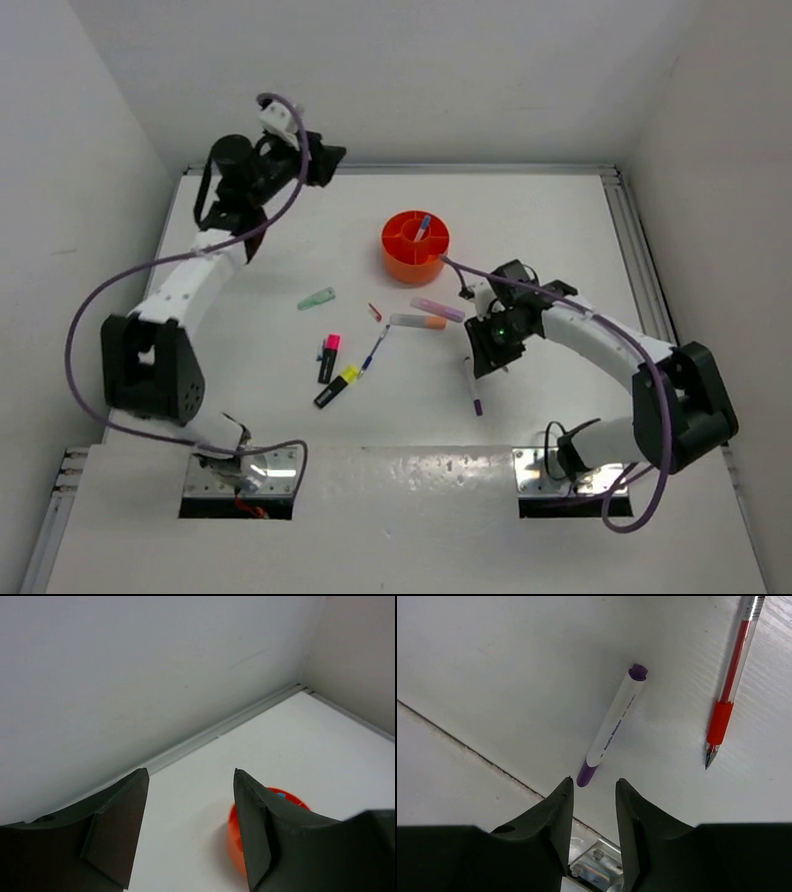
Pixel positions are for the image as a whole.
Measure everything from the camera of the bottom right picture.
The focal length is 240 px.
1. What's the sideways correction so the jaws line up with the red pen @ 731,689?
8.3cm right
2. Lateral offset, tool tip to the purple pen @ 611,723?
1.3cm right
